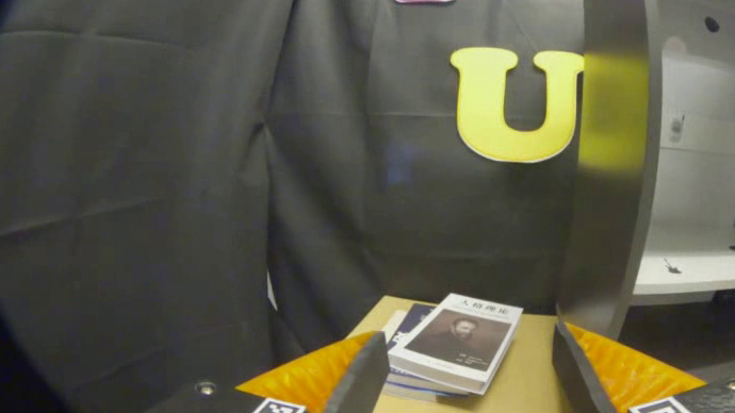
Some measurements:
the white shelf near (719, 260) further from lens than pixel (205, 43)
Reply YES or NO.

NO

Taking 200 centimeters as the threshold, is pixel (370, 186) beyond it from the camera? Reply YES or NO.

NO

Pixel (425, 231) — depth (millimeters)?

837 millimeters from the camera.

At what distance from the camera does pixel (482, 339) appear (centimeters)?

Approximately 53.6 centimeters.

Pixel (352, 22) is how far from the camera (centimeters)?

82.3 centimeters.

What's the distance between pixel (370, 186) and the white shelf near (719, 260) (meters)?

approx 0.770 meters

